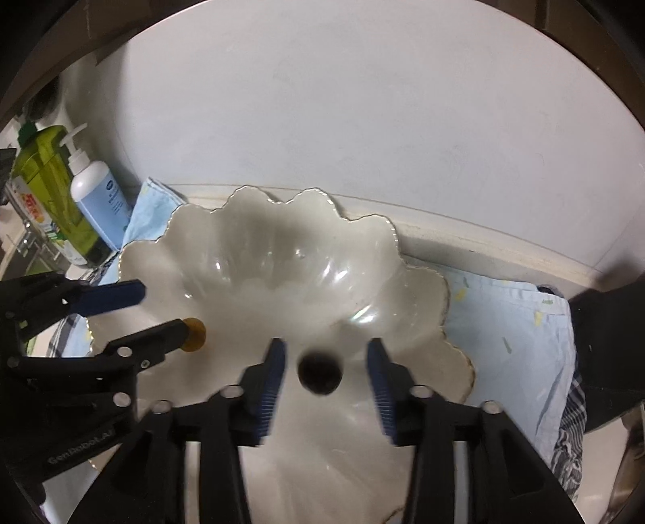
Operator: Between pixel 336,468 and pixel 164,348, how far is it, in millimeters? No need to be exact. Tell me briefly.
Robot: Straight-line distance, pixel 164,348 to pixel 336,468: 132mm.
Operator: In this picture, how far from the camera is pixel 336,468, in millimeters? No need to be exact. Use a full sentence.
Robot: Pixel 336,468 is at a depth of 130mm.
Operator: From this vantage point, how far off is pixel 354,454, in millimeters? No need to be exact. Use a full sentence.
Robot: Pixel 354,454 lies at roughly 134mm from the camera.
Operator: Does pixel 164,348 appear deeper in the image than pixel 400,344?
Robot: no
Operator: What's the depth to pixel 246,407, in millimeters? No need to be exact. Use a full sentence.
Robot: Pixel 246,407 appears at a camera distance of 71mm.
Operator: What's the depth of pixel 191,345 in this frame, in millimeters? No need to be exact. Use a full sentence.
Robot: The camera sees pixel 191,345 at a depth of 170mm.
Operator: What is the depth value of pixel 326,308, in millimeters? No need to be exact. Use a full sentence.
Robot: In this image, the depth of pixel 326,308 is roughly 202mm.
